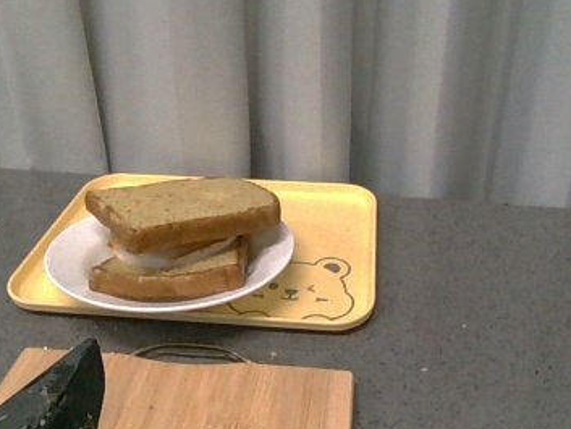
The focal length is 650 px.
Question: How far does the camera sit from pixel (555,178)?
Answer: 679mm.

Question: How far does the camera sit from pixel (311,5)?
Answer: 615mm.

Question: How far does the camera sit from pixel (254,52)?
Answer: 675mm.

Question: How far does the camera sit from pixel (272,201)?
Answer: 546mm.

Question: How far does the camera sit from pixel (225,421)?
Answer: 414mm.

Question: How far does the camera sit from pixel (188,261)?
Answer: 516mm.

